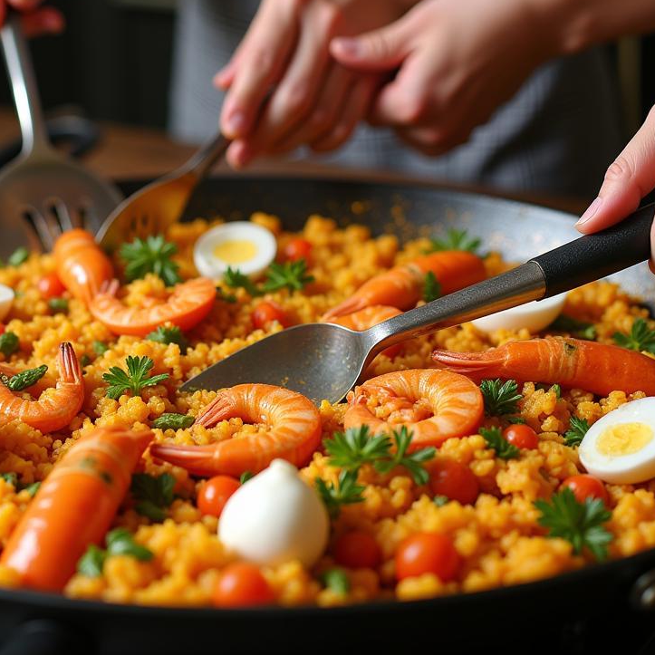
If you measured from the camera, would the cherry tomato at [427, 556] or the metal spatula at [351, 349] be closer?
the cherry tomato
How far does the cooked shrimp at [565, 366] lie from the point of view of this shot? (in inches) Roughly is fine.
31 in
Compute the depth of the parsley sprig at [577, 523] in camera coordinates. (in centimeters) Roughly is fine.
67 cm
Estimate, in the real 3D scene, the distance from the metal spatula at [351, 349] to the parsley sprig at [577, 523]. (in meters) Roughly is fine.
0.16 m
